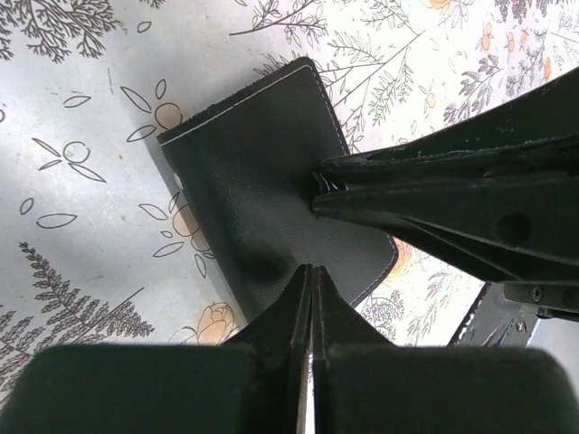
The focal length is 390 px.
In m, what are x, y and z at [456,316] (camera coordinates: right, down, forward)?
(0.128, 0.076, 0.287)

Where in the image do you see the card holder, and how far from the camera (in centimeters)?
[267,208], 14.6 centimeters

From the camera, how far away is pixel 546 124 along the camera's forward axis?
0.091 m

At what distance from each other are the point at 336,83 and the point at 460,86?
0.124m

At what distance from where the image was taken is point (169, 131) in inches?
5.13

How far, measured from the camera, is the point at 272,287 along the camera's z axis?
0.152m

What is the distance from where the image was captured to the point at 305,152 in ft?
0.504

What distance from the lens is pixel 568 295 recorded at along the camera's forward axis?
111mm

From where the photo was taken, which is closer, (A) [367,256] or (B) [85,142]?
(B) [85,142]

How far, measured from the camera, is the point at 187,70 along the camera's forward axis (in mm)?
140

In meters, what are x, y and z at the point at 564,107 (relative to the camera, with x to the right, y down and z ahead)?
(0.065, -0.026, 0.087)

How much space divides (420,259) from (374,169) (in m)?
0.135

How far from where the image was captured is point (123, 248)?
131 mm

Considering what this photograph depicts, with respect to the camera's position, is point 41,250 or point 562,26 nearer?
point 41,250

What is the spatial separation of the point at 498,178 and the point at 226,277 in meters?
0.097

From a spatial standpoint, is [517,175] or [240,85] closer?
[517,175]

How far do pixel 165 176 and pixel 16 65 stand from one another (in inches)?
1.95

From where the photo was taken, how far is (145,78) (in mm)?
131
